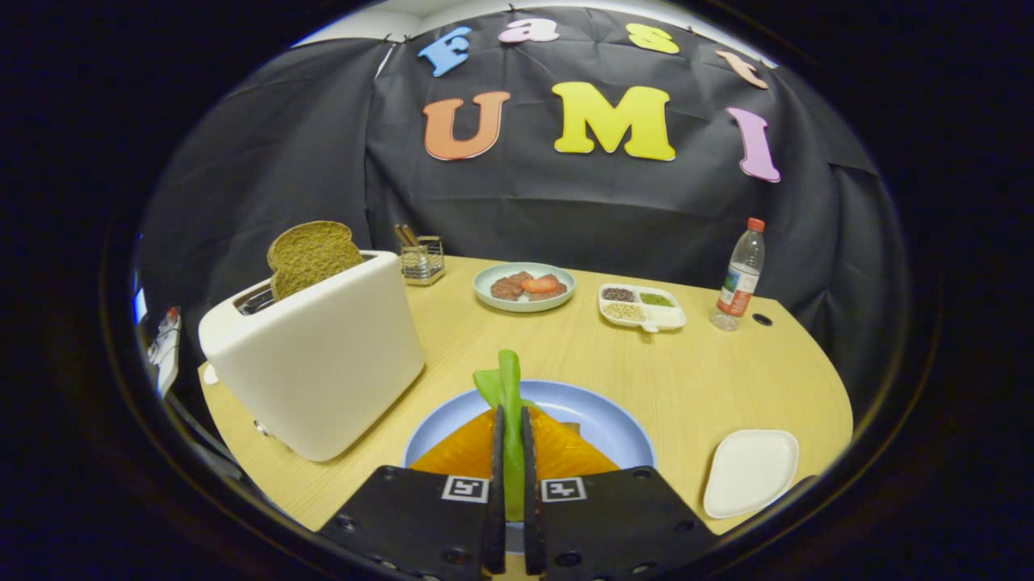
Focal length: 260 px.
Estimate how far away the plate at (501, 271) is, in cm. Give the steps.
Real size ≈ 20.0 cm
Opposite edges: (474, 287), (574, 287)
Size in the image = 574 - 474 = 100 px
Depth = focal length * real size / size in the image = 260 * 20.0 / 100 = 52.0 cm
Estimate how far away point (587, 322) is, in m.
0.419
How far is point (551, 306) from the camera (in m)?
0.447
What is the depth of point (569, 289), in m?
0.506
